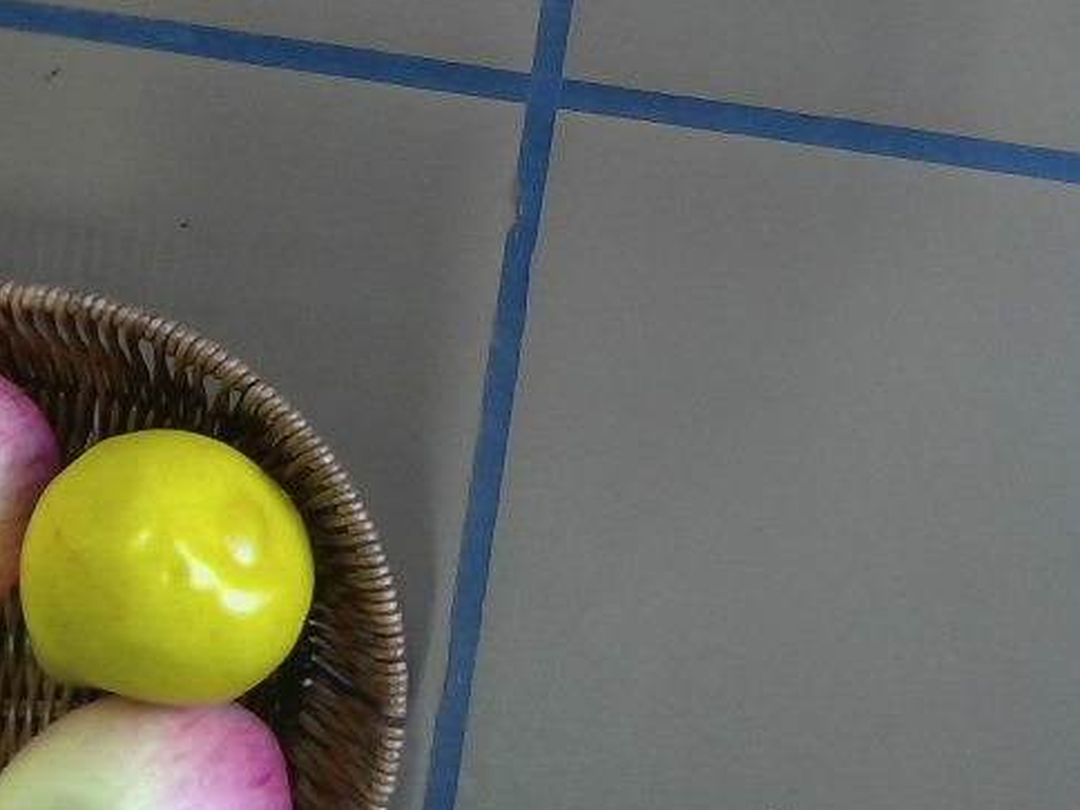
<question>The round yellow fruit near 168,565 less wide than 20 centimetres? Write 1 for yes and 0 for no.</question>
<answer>1</answer>
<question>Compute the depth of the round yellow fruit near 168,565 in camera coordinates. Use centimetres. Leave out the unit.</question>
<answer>26.0</answer>
